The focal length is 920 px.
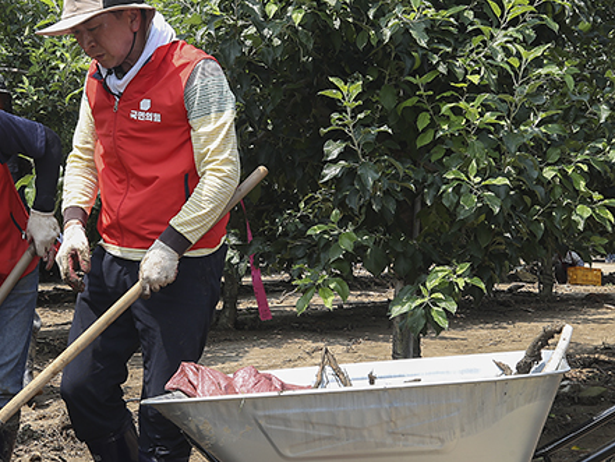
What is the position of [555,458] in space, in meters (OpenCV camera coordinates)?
(1.31, 1.21, 5.02)

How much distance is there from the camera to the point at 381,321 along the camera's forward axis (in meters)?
11.3

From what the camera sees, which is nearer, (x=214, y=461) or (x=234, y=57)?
(x=214, y=461)

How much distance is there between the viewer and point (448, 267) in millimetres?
4132

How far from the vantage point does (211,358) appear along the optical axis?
8.62 metres

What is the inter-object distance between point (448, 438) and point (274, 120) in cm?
235

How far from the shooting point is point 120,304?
2905mm

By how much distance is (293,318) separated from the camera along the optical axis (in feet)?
37.2

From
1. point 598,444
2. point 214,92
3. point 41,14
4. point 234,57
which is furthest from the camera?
point 41,14

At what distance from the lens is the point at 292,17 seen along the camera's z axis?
3.81 metres

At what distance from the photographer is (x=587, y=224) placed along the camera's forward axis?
189 inches

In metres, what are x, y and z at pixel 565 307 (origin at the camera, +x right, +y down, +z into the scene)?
(3.70, 1.10, 13.58)

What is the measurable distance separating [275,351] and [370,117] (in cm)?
492

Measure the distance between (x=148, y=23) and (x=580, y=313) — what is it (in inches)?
417

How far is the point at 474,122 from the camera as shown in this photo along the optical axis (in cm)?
391

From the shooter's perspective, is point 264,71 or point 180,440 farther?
point 264,71

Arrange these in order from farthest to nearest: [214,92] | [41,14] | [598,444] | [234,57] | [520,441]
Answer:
[41,14], [598,444], [234,57], [214,92], [520,441]

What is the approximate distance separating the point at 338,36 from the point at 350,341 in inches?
236

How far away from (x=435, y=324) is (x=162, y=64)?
171 centimetres

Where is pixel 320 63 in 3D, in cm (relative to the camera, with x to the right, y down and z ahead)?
(6, -80, 438)

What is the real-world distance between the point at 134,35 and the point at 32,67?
3733mm

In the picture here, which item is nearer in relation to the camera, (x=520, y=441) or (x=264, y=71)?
(x=520, y=441)

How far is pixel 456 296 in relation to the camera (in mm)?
4161
